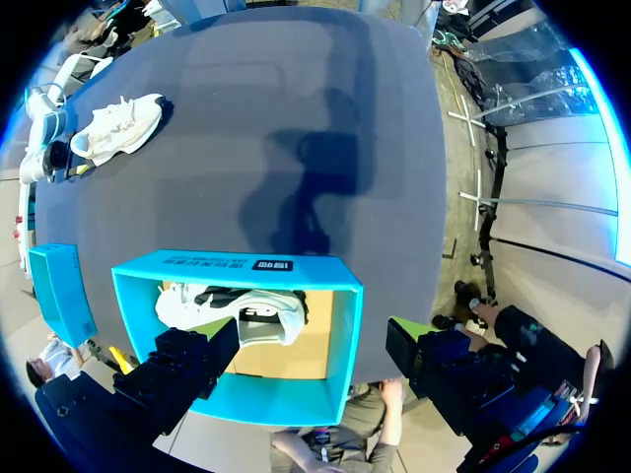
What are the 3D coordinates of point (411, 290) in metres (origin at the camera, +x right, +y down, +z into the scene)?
(0.205, 0.103, 0.397)

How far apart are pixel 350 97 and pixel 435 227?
12.29 inches

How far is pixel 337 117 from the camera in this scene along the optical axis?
333mm

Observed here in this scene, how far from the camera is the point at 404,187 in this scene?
36.3cm

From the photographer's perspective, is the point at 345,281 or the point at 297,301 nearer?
the point at 345,281

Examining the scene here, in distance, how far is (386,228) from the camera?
0.371 m

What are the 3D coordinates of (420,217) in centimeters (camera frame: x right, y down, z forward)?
(21.1, -4.7, 37.4)

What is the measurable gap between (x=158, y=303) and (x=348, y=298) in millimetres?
342

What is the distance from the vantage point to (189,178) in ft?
1.077

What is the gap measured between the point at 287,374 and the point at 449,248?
4.446 ft

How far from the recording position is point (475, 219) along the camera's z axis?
4.050 feet

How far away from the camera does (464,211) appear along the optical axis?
1.225 meters

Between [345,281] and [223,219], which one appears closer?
[345,281]

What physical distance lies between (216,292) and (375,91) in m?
0.479

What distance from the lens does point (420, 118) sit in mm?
343

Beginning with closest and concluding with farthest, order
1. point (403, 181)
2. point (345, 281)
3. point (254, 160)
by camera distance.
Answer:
point (345, 281) → point (254, 160) → point (403, 181)

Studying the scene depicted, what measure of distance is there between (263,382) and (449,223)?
4.661 feet

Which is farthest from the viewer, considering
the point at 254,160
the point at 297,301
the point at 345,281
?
the point at 254,160

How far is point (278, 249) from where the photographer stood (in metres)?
0.362

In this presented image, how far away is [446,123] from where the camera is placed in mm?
1115

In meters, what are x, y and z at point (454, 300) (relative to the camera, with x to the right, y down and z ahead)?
(1.109, 0.468, 1.336)

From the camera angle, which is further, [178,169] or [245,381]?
[245,381]

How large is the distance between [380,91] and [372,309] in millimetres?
450
